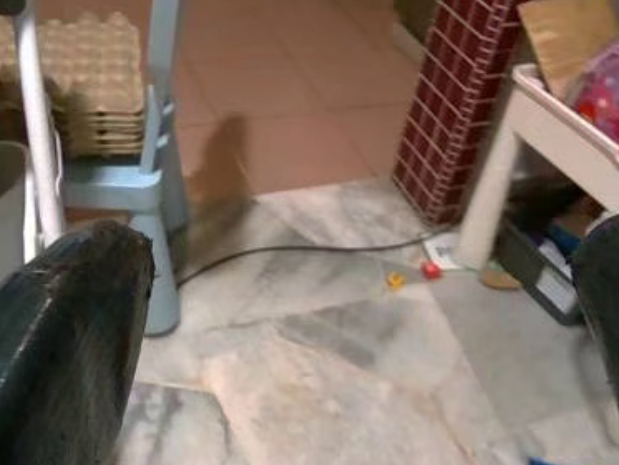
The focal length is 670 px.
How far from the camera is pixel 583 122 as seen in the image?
883 mm

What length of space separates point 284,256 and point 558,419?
1.760 feet

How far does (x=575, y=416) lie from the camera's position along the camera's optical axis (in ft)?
3.286

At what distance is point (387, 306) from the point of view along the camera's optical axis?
1.182 meters

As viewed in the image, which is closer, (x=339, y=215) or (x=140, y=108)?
(x=140, y=108)

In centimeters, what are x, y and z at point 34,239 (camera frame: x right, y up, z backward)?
(-26.2, -0.7, -64.3)

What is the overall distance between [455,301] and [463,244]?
12.8cm

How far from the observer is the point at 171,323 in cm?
108.3

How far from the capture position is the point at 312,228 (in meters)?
1.311

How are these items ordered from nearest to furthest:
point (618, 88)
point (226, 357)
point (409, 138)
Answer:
point (618, 88) < point (226, 357) < point (409, 138)

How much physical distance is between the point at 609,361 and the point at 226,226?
121.5 cm

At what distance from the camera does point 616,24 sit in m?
0.992

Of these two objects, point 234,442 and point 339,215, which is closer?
point 234,442

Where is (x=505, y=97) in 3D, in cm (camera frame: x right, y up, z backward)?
(33.8, 23.3, -114.4)

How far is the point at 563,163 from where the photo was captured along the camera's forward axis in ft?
3.027

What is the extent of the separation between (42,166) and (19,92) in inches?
7.96

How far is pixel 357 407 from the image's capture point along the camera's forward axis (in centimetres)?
100.7

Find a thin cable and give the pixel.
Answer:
(284,248)
